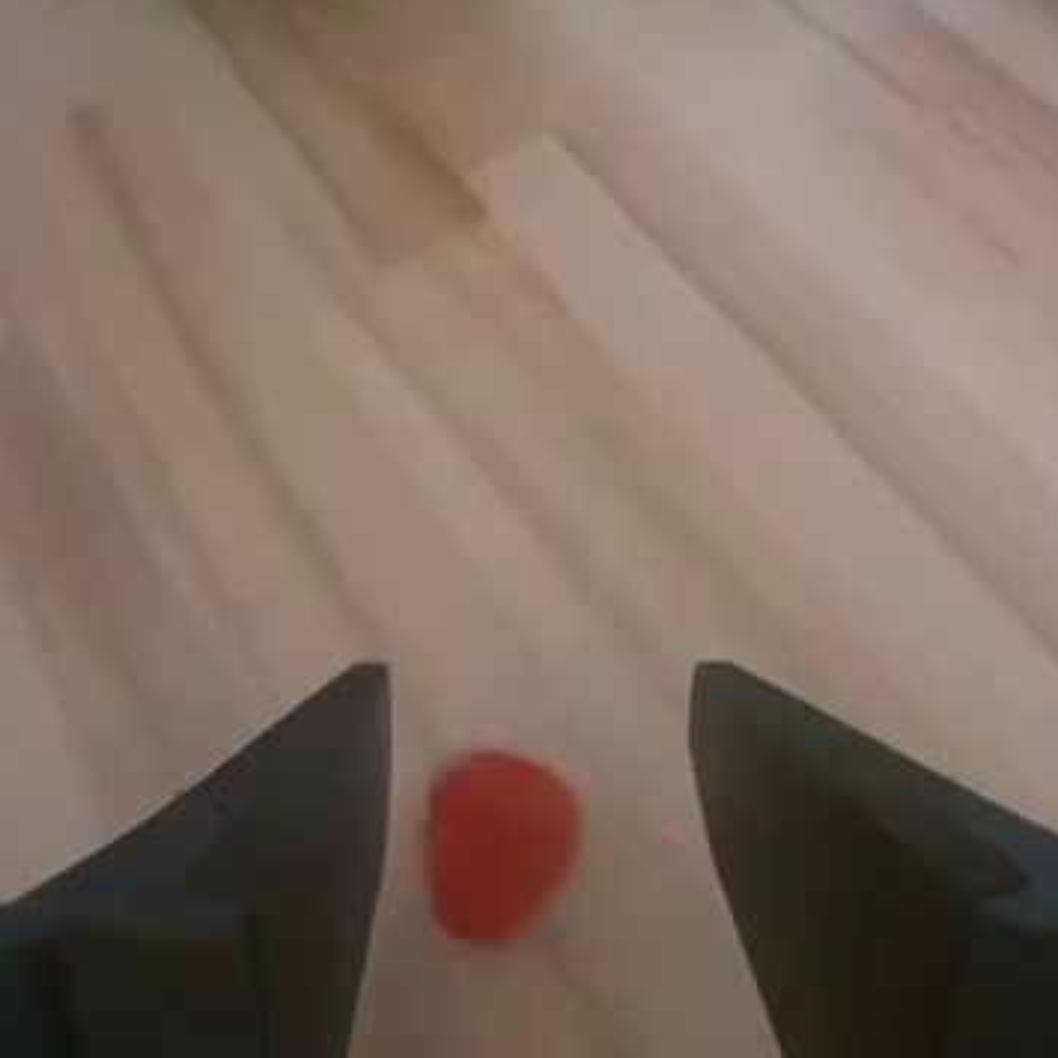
**Question:** i wonder if the red fruit is wider than 1 centimetre
Reply YES or NO.
**Answer:** YES

